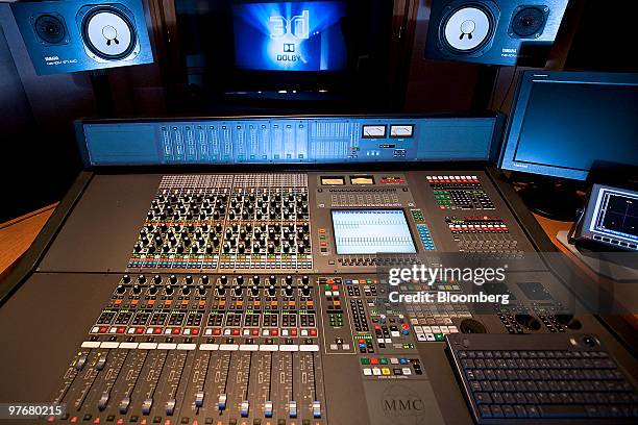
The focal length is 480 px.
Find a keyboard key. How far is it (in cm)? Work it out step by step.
Position in the image: (563, 411)
Endpoints: (539, 409), (586, 411)
Apparent size = √((586 − 539)² + (411 − 409)²) = 47 px
True size ≈ 8.5 cm
Distance from the camera = focal length × true size / apparent size = 480 × 8.5 / 47 = 86.8 cm
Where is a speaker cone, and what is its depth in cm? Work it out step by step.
Position in the image: (108, 33)
Endpoints: (88, 13), (129, 53)
Apparent size = √((129 − 88)² + (53 − 13)²) = 57 px
True size ≈ 16.4 cm
Distance from the camera = focal length × true size / apparent size = 480 × 16.4 / 57 = 138.1 cm
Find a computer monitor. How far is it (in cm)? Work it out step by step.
Position in the image: (571, 123)
Endpoints: (506, 138), (637, 108)
Apparent size = √((637 − 506)² + (138 − 108)²) = 134 px
True size ≈ 38.3 cm
Distance from the camera = focal length × true size / apparent size = 480 × 38.3 / 134 = 137.2 cm
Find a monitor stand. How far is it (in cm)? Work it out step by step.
Position in the image: (553, 199)
Endpoints: (519, 192), (582, 205)
Apparent size = √((582 − 519)² + (205 − 192)²) = 64 px
True size ≈ 20.2 cm
Distance from the camera = focal length × true size / apparent size = 480 × 20.2 / 64 = 151.5 cm
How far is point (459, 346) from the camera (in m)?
0.948
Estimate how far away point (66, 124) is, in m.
1.786
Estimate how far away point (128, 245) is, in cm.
118.8
